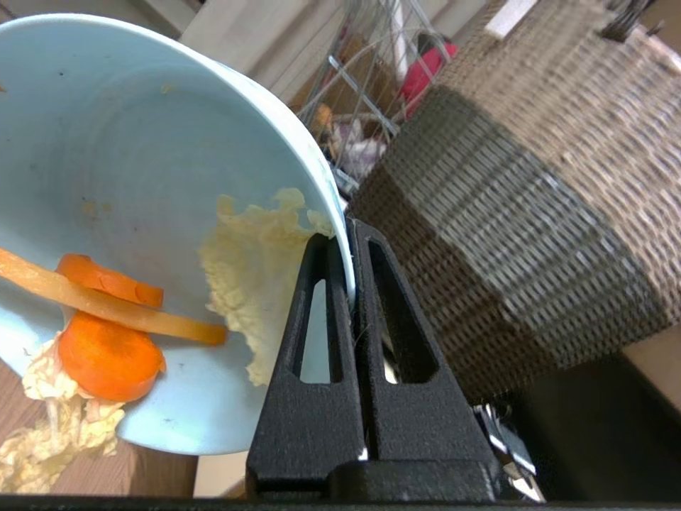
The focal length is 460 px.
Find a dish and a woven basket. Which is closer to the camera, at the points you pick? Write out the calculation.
Dish: pixel (87, 163), depth ≈ 15.0 cm
Woven basket: pixel (534, 213), depth ≈ 47.0 cm
Compare the depths: 15.0 < 47.0
Answer: dish
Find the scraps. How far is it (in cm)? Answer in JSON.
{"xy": [105, 355], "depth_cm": 14.1}
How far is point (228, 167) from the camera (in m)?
0.15
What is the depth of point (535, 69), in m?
0.47
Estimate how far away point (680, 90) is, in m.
0.41
